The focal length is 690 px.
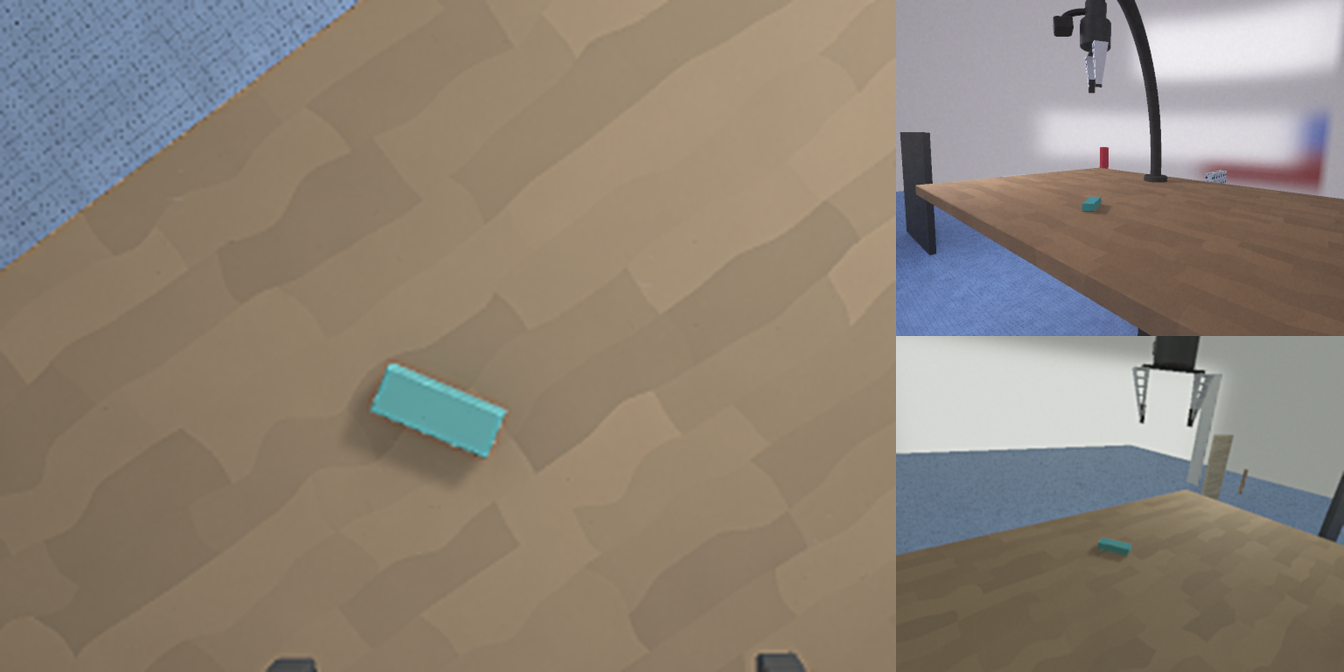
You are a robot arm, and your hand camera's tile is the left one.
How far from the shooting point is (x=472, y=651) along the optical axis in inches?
15.85

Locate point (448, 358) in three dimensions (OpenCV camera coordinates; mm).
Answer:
(5, 15, 397)

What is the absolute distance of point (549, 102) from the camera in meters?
0.381

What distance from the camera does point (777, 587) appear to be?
0.366 meters

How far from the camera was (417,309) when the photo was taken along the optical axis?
1.311ft

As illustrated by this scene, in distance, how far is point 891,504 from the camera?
352mm

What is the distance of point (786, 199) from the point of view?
0.358 meters

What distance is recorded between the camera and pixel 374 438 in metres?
0.408

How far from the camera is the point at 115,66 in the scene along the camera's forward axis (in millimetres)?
1193

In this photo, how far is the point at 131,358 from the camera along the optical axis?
16.96 inches
